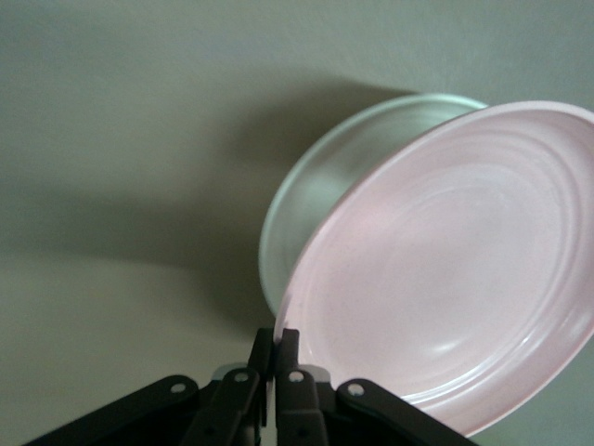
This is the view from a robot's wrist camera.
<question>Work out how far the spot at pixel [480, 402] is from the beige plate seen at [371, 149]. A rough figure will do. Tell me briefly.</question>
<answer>Around 167mm.</answer>
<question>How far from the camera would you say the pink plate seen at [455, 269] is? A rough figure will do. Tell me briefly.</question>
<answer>185mm.</answer>
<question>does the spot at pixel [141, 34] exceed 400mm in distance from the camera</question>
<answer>No.</answer>
